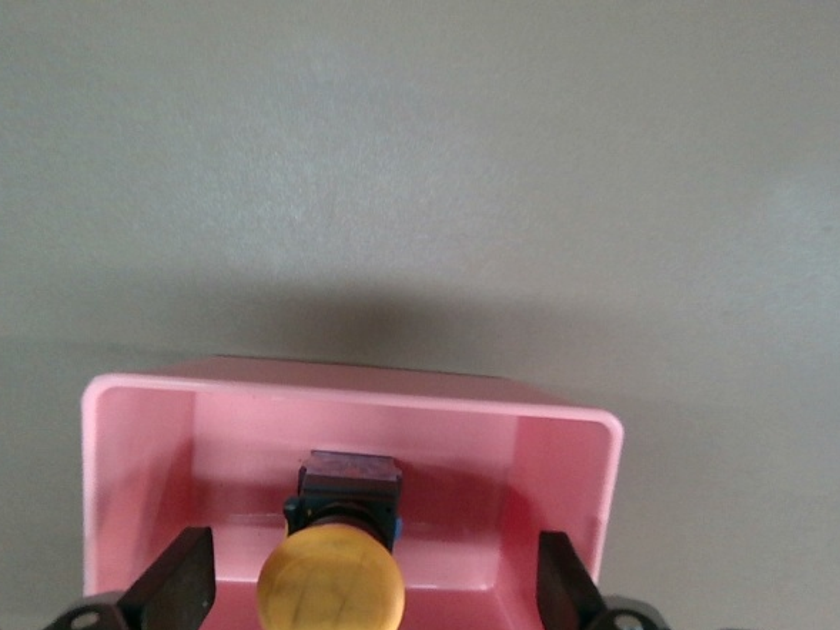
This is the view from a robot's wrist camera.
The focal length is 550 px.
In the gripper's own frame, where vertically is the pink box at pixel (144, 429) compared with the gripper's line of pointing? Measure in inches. Offset is 1.3in up.
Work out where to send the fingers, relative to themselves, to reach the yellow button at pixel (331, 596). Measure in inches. Roughly 0.4in to the left, 0.1in down and 0.9in back.
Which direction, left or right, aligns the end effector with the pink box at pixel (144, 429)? Hmm, left.
